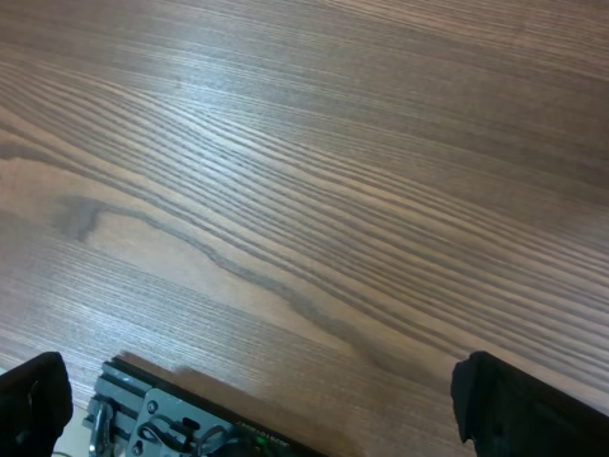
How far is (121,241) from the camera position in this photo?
1.189ft

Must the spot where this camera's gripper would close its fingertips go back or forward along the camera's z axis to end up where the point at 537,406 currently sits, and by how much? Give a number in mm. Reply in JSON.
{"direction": "back", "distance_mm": 19}

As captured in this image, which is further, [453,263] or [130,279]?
[130,279]

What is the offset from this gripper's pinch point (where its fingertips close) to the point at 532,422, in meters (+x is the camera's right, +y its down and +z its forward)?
(0.050, 0.001, -0.018)

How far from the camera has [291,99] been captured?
1.165ft

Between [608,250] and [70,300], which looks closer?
[608,250]

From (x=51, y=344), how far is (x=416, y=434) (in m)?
0.330

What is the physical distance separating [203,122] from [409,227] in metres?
0.199

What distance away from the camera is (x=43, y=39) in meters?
0.383

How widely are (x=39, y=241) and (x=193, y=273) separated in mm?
158

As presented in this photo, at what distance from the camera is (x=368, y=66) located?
13.79 inches

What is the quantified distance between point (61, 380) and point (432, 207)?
0.978 ft

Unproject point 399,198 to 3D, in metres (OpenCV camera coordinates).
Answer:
(0.076, -0.024, 0.341)

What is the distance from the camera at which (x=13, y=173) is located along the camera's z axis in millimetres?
378

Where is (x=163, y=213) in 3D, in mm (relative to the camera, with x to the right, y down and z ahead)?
(-127, -13, 360)

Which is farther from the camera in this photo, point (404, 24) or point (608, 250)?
point (404, 24)

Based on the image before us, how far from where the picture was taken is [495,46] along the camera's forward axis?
1.120 ft

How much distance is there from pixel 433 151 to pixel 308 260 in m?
0.133

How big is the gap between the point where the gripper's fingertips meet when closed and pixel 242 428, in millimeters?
262

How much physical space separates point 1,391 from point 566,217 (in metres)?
0.363

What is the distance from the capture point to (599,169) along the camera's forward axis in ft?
1.075

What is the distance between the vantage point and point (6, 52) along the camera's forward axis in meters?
0.386

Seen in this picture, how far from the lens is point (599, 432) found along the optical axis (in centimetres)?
6.4

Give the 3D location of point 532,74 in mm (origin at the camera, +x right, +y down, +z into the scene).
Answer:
(178, -121, 337)

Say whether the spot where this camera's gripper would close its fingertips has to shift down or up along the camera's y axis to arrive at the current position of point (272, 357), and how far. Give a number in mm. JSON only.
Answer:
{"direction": "down", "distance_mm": 74}
